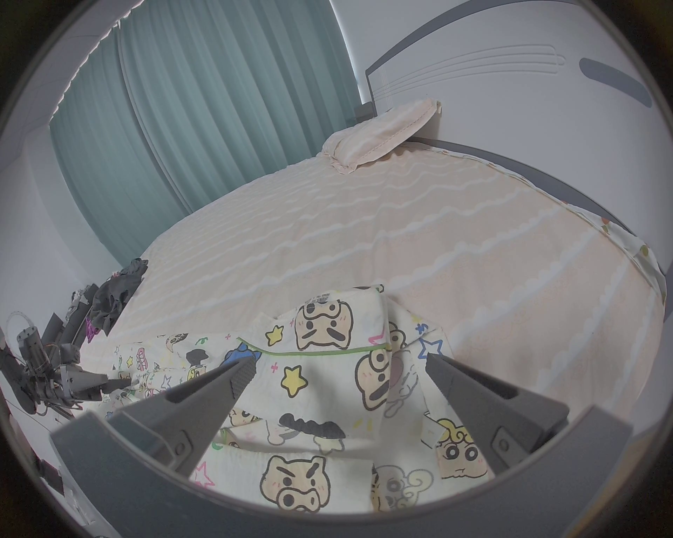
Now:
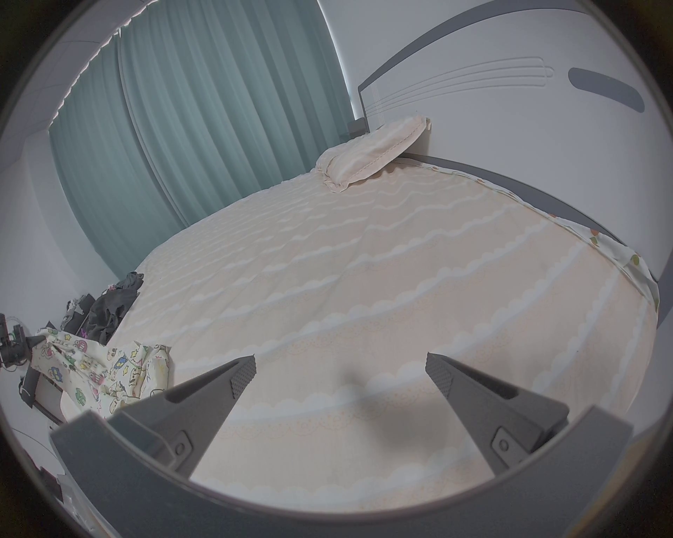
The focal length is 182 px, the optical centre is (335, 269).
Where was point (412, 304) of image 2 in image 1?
[430, 279]
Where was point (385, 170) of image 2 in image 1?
[394, 153]
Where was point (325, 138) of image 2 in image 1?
[333, 126]
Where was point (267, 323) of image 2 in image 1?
[278, 300]
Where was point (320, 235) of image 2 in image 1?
[331, 214]
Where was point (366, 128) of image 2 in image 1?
[374, 111]
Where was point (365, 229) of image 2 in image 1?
[377, 207]
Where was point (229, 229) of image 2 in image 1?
[235, 212]
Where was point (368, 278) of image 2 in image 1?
[384, 253]
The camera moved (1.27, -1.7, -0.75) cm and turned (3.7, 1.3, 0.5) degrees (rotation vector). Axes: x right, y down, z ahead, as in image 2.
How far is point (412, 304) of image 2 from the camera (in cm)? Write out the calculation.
In image 1: (430, 279)
Lens distortion: too large to triangulate
Depth by eye ≈ 18.3 cm
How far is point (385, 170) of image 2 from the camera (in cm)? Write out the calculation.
In image 1: (394, 153)
Lens distortion: too large to triangulate
Depth by eye ≈ 58.1 cm
